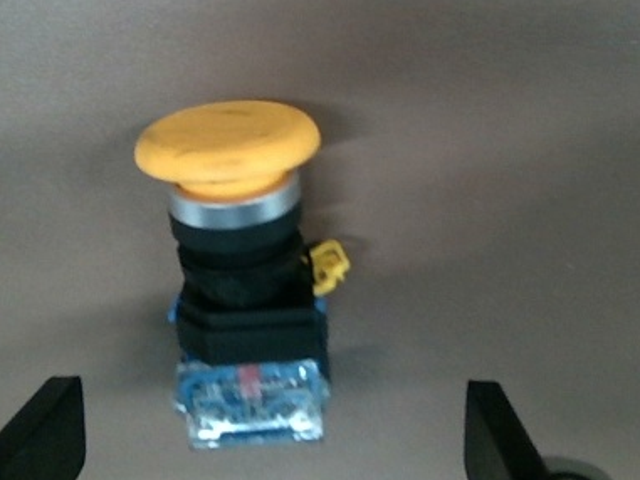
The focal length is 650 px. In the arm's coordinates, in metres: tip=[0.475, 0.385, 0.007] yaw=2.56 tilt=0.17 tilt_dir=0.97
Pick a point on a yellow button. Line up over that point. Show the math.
Yellow button: pixel (236, 257)
Spot straight below the gripper: (282, 396)
Gap right in the image ≈ -0.007 m
Gap up in the image ≈ 0.046 m
Image right, in the arm's axes = (cos(yaw), sin(yaw)) = (cos(2.56), sin(2.56)) = (-0.836, 0.549)
Image up, in the arm's axes = (-sin(yaw), cos(yaw)) = (-0.549, -0.836)
Move = gap right * image right + gap up * image up = -0.007 * (-0.836, 0.549) + 0.046 * (-0.549, -0.836) = (-0.019, -0.042) m
Goal = tip + move = (0.475, 0.385) + (-0.019, -0.042) = (0.456, 0.343) m
Distance to move = sqrt((-0.019)^2 + (-0.042)^2) = 0.046 m
Lined up already (within 0.02 m)? 0.046 >= 0.02, so no
